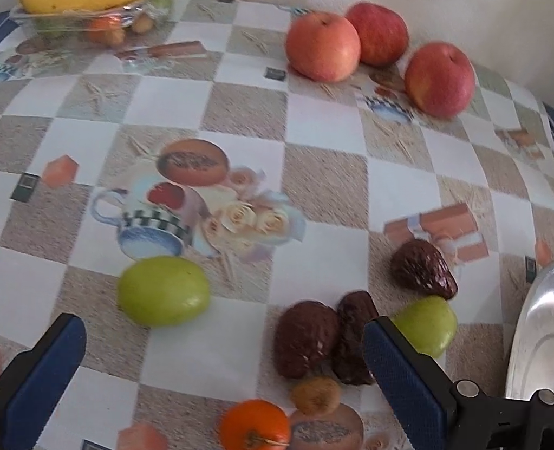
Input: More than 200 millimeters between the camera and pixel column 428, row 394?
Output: No.
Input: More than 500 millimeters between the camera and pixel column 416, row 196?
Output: No.
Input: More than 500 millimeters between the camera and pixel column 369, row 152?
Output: No.
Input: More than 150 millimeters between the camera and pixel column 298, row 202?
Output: Yes.
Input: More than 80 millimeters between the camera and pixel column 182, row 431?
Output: Yes.
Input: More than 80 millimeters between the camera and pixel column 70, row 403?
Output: Yes.
